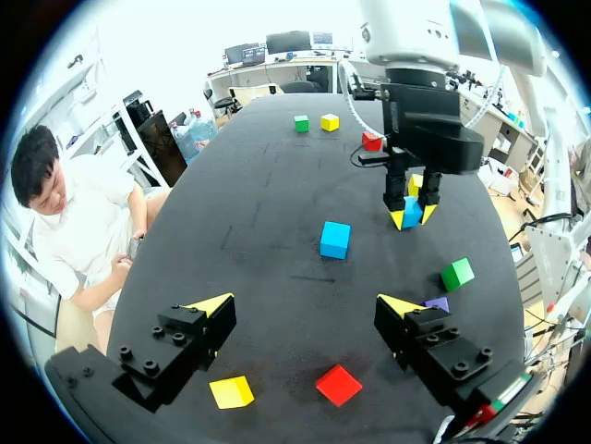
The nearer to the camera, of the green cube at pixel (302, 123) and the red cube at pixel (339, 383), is the red cube.
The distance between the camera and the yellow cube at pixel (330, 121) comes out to 387 mm.
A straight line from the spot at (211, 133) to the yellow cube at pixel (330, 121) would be 1781 mm long.
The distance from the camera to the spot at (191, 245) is 254 mm.
